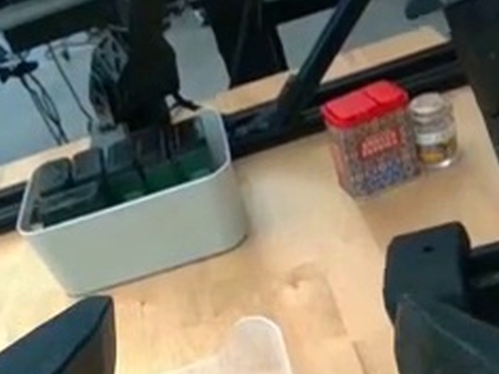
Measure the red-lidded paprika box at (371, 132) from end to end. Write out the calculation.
True span ≈ 8.7 cm
Endpoints: (361, 90), (384, 187)
Span in pixels = sqrt((384 - 361)^2 + (187 - 90)^2) = 100 px
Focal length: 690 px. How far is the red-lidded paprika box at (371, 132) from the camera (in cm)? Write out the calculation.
Depth = focal length * true span / span in pixels = 690 * 8.7 / 100 = 60.0 cm
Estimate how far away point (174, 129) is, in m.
0.658
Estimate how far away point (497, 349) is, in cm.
8.3
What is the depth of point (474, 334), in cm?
8.8
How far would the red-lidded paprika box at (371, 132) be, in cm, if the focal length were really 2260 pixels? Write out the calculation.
Depth = focal length * true span / span in pixels = 2260 * 8.7 / 100 = 196.6 cm
